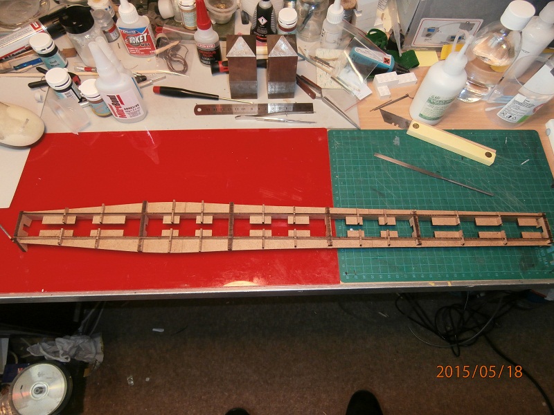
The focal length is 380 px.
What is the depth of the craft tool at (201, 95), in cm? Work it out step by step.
Opposite edges: (152, 89), (252, 103)
True span across the view ≈ 14.3 cm
Span in pixels = √((252 − 152)² + (103 − 89)²) = 101 px
Distance from the camera = focal length × true span / span in pixels = 380 × 14.3 / 101 = 53.8 cm
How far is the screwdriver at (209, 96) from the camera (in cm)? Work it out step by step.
Opposite edges: (152, 89), (252, 102)
True span across the view ≈ 14.3 cm
Span in pixels = √((252 − 152)² + (102 − 89)²) = 101 px
Distance from the camera = focal length × true span / span in pixels = 380 × 14.3 / 101 = 53.8 cm
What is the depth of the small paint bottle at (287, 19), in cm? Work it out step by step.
Opposite edges: (287, 7), (287, 34)
True span across the view ≈ 4.2 cm
Span in pixels = 34 − 7 = 27 px
Distance from the camera = focal length × true span / span in pixels = 380 × 4.2 / 27 = 59.1 cm
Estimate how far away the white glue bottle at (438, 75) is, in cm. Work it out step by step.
Opposite edges: (471, 35), (420, 122)
True span across the view ≈ 13.0 cm
Span in pixels = √((471 − 420)² + (122 − 35)²) = 101 px
Distance from the camera = focal length × true span / span in pixels = 380 × 13.0 / 101 = 48.9 cm
